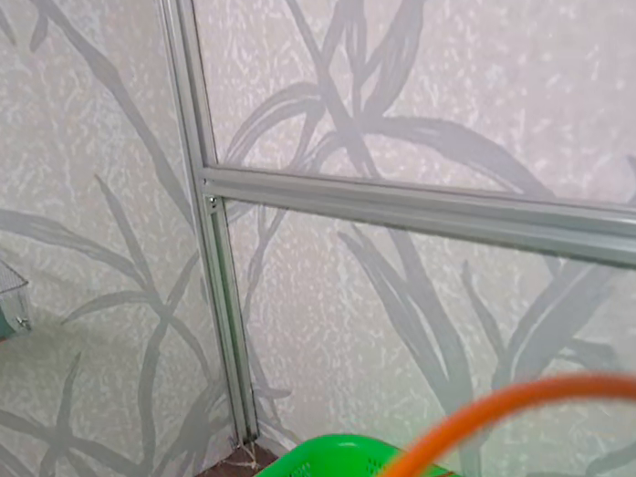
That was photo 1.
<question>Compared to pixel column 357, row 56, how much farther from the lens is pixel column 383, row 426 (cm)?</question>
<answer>11.4 cm</answer>
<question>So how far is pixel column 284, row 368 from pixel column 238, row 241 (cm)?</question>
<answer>18.3 cm</answer>
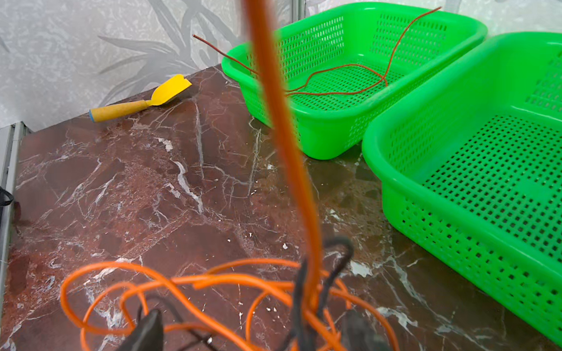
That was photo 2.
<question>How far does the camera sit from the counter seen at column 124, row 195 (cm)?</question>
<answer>36.3 cm</answer>
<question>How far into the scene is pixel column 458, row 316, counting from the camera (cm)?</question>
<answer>25.8 cm</answer>
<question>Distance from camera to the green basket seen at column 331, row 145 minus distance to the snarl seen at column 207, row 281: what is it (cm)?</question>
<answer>8.9 cm</answer>
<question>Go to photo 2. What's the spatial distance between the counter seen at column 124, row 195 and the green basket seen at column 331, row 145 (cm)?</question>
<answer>29.6 cm</answer>
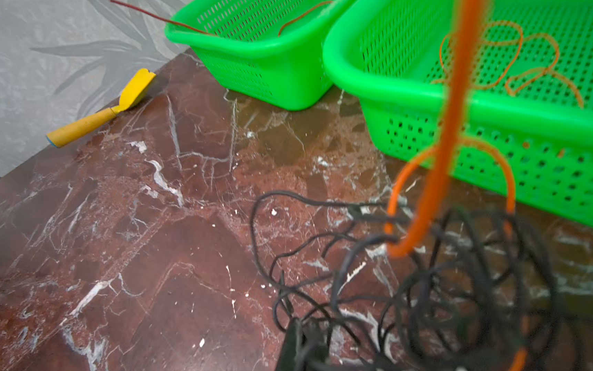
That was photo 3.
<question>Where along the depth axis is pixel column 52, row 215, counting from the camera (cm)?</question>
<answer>32.5 cm</answer>
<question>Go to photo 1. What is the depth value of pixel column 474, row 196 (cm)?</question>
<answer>56.8 cm</answer>
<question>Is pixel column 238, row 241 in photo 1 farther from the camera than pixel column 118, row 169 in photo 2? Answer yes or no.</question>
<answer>yes</answer>
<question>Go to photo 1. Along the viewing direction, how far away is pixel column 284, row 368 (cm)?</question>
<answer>88.5 cm</answer>
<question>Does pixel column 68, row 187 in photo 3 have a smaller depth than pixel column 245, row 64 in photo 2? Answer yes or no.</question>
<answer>yes</answer>
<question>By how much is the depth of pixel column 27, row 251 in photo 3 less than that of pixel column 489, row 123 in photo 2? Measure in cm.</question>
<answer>13.8 cm</answer>
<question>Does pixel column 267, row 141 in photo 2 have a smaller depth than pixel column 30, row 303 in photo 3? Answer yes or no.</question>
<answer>no</answer>
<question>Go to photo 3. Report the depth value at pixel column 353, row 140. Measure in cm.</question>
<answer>25.3 cm</answer>
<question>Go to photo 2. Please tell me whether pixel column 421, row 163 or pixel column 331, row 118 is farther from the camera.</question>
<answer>pixel column 421, row 163</answer>
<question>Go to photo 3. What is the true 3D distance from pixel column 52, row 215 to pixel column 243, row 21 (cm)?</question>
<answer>39.6 cm</answer>
